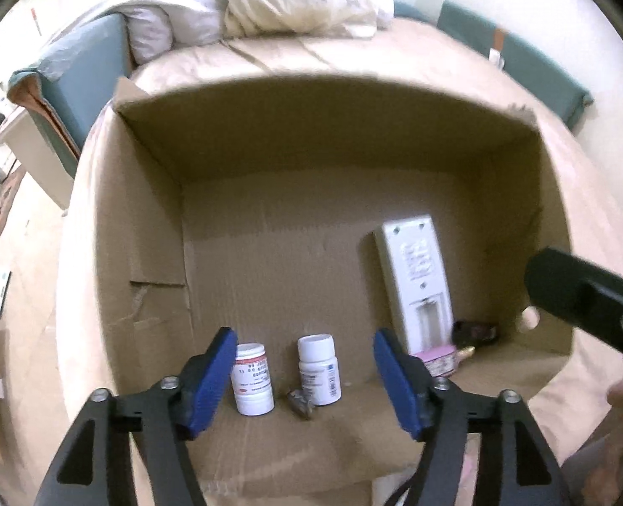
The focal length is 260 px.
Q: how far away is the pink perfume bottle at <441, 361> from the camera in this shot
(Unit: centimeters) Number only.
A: 15.8
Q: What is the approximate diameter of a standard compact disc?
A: A standard compact disc is approximately 12 centimetres in diameter.
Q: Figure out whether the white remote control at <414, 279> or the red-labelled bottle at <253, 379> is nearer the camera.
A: red-labelled bottle
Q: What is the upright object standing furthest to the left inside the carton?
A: It is a small white bottle with a red and white label.
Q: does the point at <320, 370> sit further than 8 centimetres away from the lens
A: Yes.
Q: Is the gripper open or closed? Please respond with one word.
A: Open
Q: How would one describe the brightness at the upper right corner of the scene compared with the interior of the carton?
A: The upper right area is noticeably brighter than the interior of the carton.
